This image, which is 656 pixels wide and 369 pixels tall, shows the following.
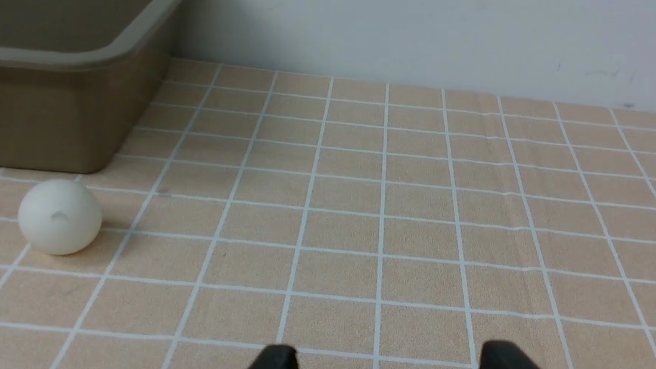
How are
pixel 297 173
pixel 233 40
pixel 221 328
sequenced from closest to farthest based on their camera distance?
pixel 221 328
pixel 297 173
pixel 233 40

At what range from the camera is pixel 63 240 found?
353 mm

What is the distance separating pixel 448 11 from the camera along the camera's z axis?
54.3 centimetres

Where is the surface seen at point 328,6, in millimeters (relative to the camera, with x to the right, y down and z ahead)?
(0, -145, 557)

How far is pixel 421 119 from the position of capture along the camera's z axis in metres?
0.53

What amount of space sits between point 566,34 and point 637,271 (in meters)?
0.23

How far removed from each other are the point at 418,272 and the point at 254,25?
296 mm

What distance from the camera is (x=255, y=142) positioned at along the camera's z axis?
0.48 m

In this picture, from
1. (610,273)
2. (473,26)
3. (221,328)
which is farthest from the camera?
(473,26)

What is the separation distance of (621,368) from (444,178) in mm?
179

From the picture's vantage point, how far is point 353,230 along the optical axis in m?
0.40

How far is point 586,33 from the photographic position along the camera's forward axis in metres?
0.54

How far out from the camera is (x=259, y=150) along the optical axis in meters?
0.47

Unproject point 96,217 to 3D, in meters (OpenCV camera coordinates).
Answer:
(-0.122, 0.018, 0.363)

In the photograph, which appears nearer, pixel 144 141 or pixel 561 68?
pixel 144 141

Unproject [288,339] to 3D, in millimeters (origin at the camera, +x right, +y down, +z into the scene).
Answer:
(-19, 76, 326)

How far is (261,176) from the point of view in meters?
0.45

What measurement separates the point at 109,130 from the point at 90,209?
0.08 metres

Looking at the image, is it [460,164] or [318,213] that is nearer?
[318,213]

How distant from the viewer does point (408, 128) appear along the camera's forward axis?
20.24 inches

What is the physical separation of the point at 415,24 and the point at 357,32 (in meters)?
0.05

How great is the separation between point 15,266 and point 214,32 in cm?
29.1

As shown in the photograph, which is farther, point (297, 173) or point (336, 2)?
point (336, 2)
